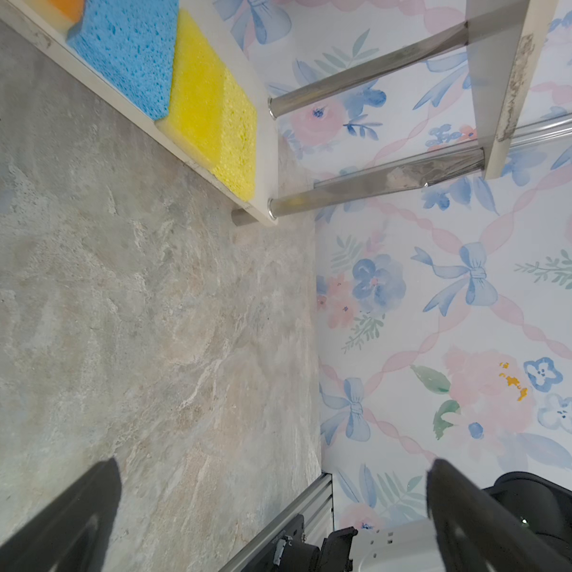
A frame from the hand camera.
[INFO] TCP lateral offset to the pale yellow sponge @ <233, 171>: 0.039 m left
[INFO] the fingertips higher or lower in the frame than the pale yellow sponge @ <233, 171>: lower
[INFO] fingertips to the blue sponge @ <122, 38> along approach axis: 0.230 m
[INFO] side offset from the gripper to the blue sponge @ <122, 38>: 0.107 m left
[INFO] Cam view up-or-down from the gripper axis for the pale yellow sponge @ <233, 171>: up
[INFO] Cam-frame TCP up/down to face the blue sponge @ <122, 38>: up
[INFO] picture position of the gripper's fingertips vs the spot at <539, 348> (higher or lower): lower
